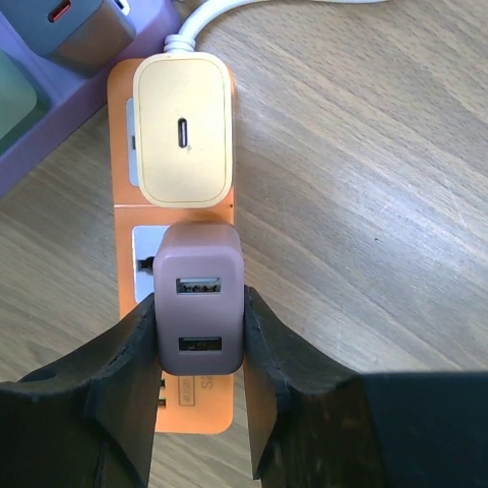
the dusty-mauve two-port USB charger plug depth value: 0.114 m
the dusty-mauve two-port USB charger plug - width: 0.025 m
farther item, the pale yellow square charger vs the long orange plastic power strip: the long orange plastic power strip
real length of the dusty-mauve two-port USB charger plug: 0.048 m
